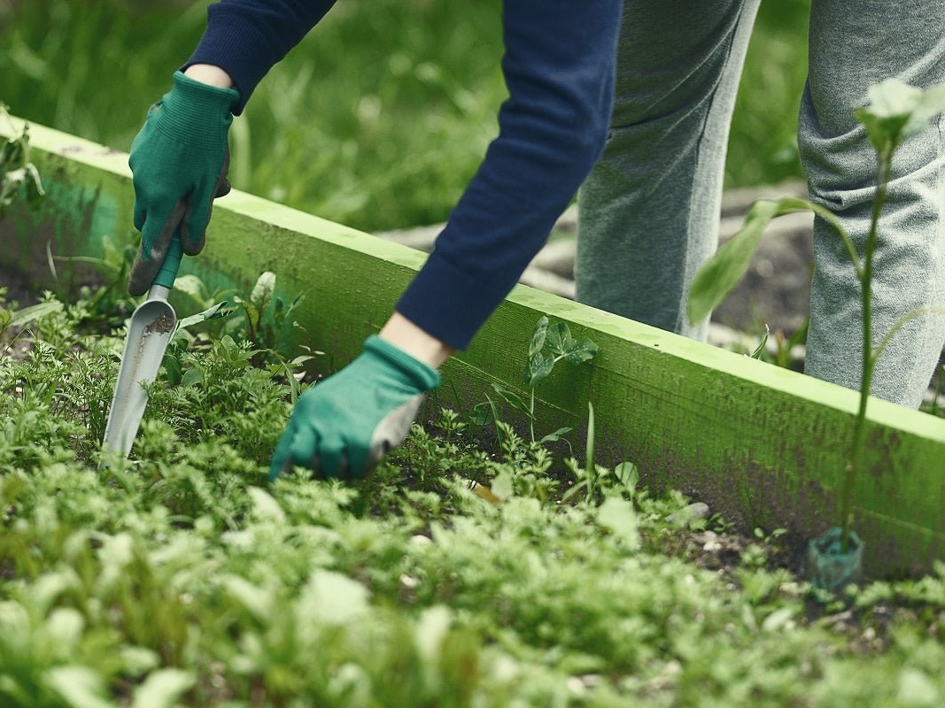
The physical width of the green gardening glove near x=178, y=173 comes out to 0.3 ft.
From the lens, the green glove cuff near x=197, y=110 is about 5.6 ft away.
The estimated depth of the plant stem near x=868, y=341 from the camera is 4.7 ft.
